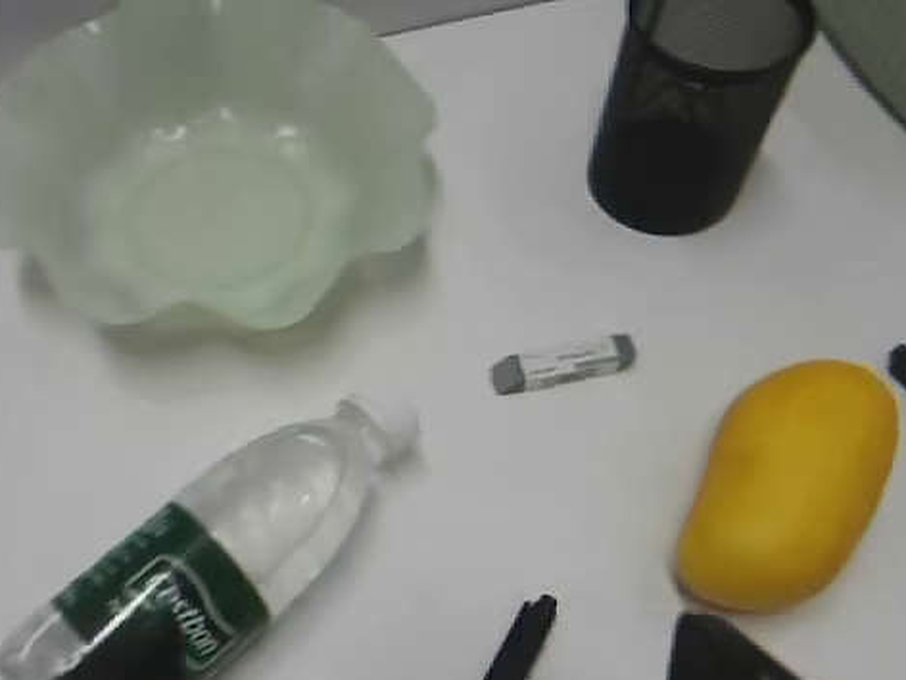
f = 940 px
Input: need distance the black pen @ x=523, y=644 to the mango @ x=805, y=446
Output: ~12.9 cm
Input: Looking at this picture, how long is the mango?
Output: It's about 10.5 cm long.
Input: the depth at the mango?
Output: Maybe 35.4 cm.
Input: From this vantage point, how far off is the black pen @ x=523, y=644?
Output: Looks like 36.1 cm.
